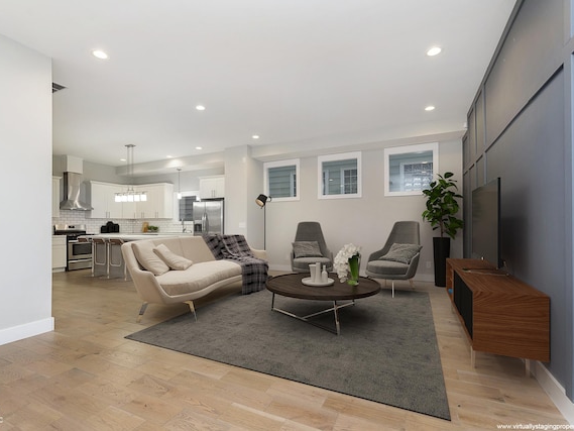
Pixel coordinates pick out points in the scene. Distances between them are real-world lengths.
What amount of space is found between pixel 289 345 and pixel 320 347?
270 millimetres

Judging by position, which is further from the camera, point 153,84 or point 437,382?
point 153,84

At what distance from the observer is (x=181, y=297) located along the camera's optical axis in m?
3.16

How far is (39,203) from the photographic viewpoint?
9.40 ft

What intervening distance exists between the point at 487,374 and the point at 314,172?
4.95 m

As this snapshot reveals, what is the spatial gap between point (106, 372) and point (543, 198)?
3.23m

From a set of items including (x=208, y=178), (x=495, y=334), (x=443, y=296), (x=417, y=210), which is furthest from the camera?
(x=208, y=178)

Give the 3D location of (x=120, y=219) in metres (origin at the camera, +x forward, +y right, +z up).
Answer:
(8.50, -4.92, -0.12)

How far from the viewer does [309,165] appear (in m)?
6.56

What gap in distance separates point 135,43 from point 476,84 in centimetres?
392

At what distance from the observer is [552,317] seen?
1.83 metres

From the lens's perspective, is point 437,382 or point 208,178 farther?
point 208,178

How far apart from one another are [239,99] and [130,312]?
123 inches

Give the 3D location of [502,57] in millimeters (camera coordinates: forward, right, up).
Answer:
(2801, 2016, 1483)

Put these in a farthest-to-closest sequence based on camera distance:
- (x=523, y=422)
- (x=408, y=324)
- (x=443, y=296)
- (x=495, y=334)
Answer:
(x=443, y=296) → (x=408, y=324) → (x=495, y=334) → (x=523, y=422)

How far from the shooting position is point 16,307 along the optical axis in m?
2.67

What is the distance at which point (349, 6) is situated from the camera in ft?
7.78

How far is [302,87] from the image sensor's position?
3757 millimetres

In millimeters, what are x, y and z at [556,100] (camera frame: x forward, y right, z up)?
(1776, 1588, 679)

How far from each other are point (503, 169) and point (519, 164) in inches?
16.1

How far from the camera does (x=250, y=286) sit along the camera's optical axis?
446 centimetres

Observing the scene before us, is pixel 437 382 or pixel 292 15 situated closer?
pixel 437 382

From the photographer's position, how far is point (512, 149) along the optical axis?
2.52 m
